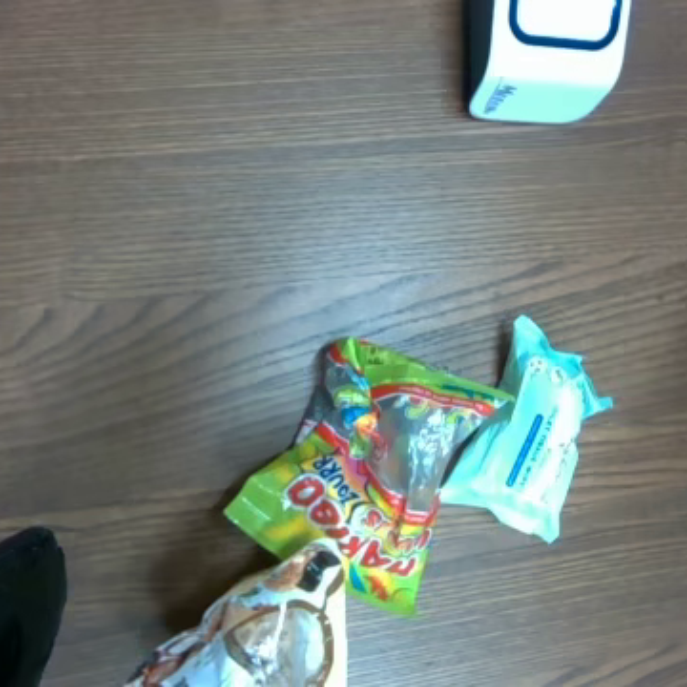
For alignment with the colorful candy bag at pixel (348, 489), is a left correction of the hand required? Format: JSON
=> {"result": true}
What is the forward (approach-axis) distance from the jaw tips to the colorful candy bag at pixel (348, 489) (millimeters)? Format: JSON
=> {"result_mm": 222}
